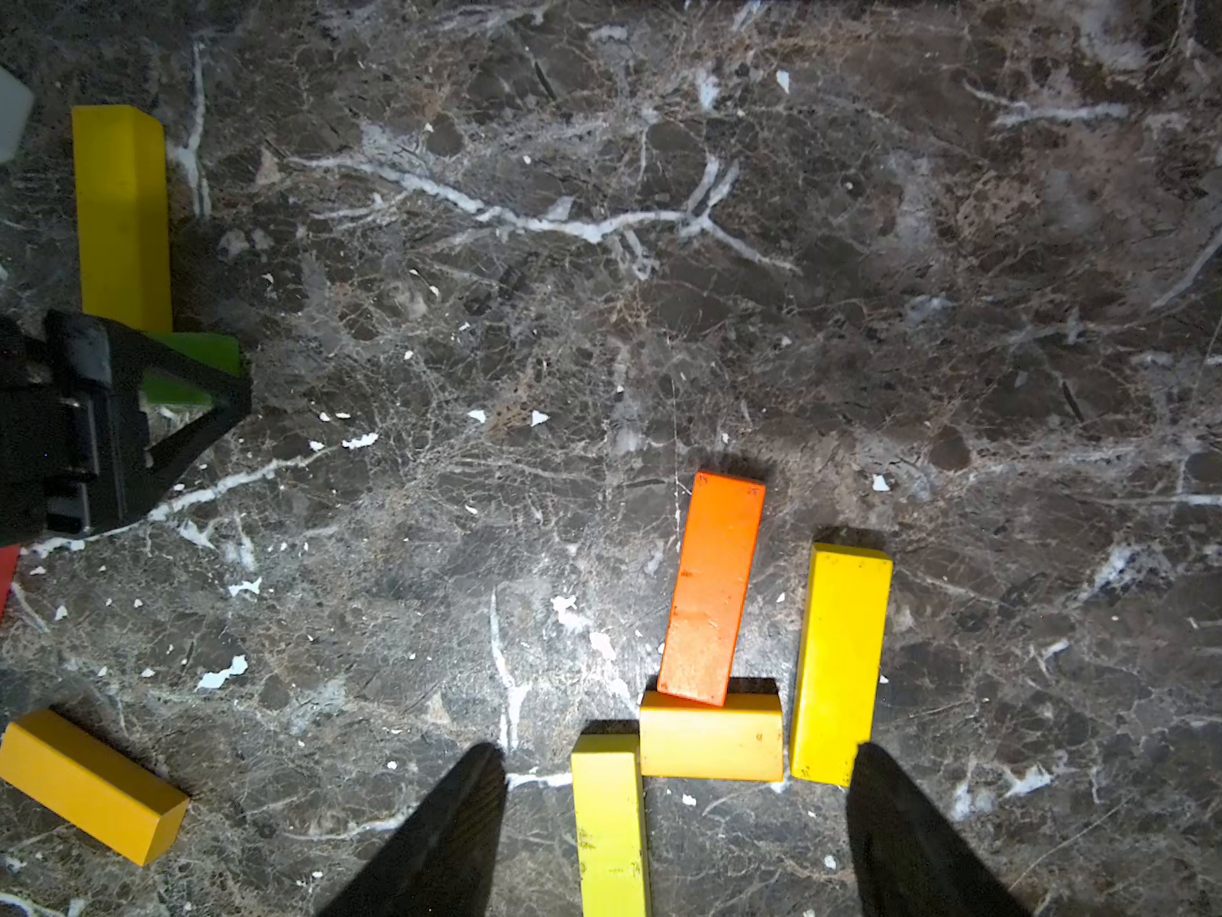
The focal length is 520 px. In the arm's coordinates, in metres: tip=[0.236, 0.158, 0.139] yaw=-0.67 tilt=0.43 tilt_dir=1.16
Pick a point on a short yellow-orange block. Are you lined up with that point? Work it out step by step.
Short yellow-orange block: pixel (711, 743)
Where the gripper would land: (707, 585)
Gap right in the picture ≈ 0.001 m
Gap up in the picture ≈ -0.063 m
Picture right, in the arm's axes = (cos(yaw), sin(yaw)) = (cos(-0.67), sin(-0.67)) = (0.784, -0.621)
Picture up, in the arm's axes = (-sin(yaw), cos(yaw)) = (0.621, 0.784)
Move = gap right × picture right + gap up × picture up = 0.001 × (0.784, -0.621) + (-0.063) × (0.621, 0.784) = (-0.038, -0.050) m
Target = tip + move = (0.236, 0.158) + (-0.038, -0.050) = (0.198, 0.108) m
Length of the move = √((-0.038)² + (-0.050)²) = 0.063 m
Lined up (within 0.02 m)? 0.063 ≥ 0.02, so no
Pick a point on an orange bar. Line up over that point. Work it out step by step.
Orange bar: pixel (726, 504)
Where the gripper would land: (707, 585)
Gap right in the picture ≈ 0.007 m
Gap up in the picture ≈ 0.031 m
Picture right, in the arm's axes = (cos(yaw), sin(yaw)) = (cos(-0.67), sin(-0.67)) = (0.784, -0.621)
Picture up, in the arm's axes = (-sin(yaw), cos(yaw)) = (0.621, 0.784)
Move = gap right × picture right + gap up × picture up = 0.007 × (0.784, -0.621) + 0.031 × (0.621, 0.784) = (0.025, 0.020) m
Target = tip + move = (0.236, 0.158) + (0.025, 0.020) = (0.261, 0.178) m
Length of the move = √(0.025² + 0.020²) = 0.032 m
Lined up before moving (within 0.02 m)? 0.032 ≥ 0.02, so no
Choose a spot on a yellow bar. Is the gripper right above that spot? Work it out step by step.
Yellow bar: pixel (848, 590)
Where the gripper would land: (707, 585)
Gap right in the picture ≈ 0.056 m
Gap up in the picture ≈ 0.000 m
Picture right, in the arm's axes = (cos(yaw), sin(yaw)) = (cos(-0.67), sin(-0.67)) = (0.784, -0.621)
Picture up, in the arm's axes = (-sin(yaw), cos(yaw)) = (0.621, 0.784)
Move = gap right × picture right + gap up × picture up = 0.056 × (0.784, -0.621) + 0.000 × (0.621, 0.784) = (0.044, -0.035) m
Target = tip + move = (0.236, 0.158) + (0.044, -0.035) = (0.280, 0.123) m
Length of the move = √(0.044² + (-0.035)²) = 0.056 m
Lined up (within 0.02 m)? 0.056 ≥ 0.02, so no
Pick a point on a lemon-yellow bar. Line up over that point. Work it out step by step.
Lemon-yellow bar: pixel (115, 135)
Where the gripper would land: (707, 585)
Gap right in the picture ≈ -0.257 m
Gap up in the picture ≈ 0.178 m
Picture right, in the arm's axes = (cos(yaw), sin(yaw)) = (cos(-0.67), sin(-0.67)) = (0.784, -0.621)
Picture up, in the arm's axes = (-sin(yaw), cos(yaw)) = (0.621, 0.784)
Move = gap right × picture right + gap up × picture up = -0.257 × (0.784, -0.621) + 0.178 × (0.621, 0.784) = (-0.091, 0.299) m
Target = tip + move = (0.236, 0.158) + (-0.091, 0.299) = (0.145, 0.457) m
Length of the move = √((-0.091)² + 0.299²) = 0.313 m
Lined up before moving (within 0.02 m)? 0.313 ≥ 0.02, so no
